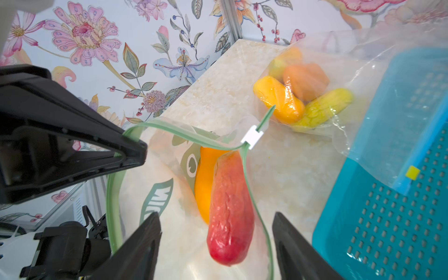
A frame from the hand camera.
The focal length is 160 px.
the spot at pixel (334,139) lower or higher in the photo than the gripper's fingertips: higher
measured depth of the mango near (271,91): 29.4 cm
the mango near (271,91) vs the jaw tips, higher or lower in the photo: higher
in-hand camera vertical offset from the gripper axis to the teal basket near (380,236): down by 13.9 cm
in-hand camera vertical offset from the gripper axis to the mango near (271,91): up by 2.3 cm
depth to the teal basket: 22.8 cm
